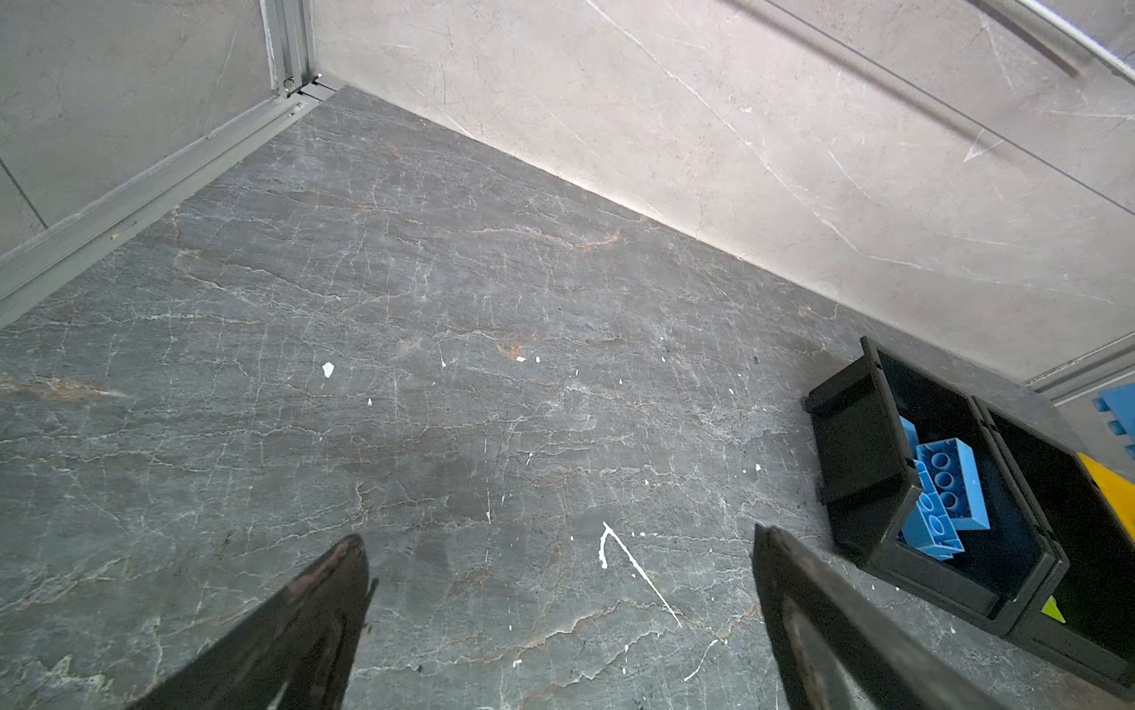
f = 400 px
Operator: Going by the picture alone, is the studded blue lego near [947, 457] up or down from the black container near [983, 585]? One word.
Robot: up
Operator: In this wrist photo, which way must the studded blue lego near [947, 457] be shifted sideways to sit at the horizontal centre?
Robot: left
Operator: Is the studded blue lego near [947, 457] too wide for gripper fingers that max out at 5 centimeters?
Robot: no
